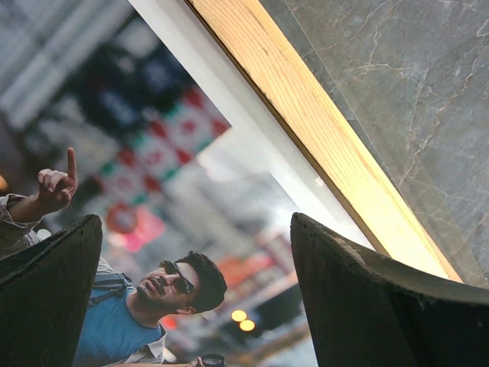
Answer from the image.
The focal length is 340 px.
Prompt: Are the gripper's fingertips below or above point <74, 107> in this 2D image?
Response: In the 2D image, the gripper's fingertips are below point <74, 107>.

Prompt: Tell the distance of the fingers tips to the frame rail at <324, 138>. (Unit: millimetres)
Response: The gap is 64mm.

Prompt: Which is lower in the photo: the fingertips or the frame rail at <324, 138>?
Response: In the photo, the fingertips appear lower than the frame rail at <324, 138>.

